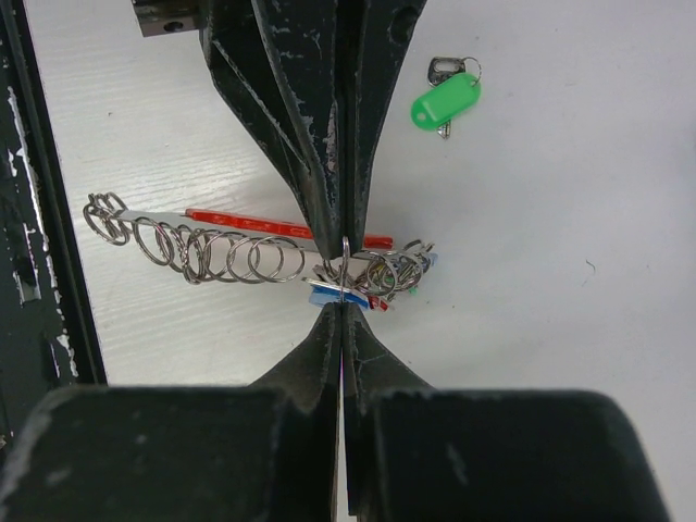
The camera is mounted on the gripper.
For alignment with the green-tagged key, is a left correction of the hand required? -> No.
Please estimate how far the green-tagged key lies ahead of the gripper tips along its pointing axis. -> 16.4 cm.
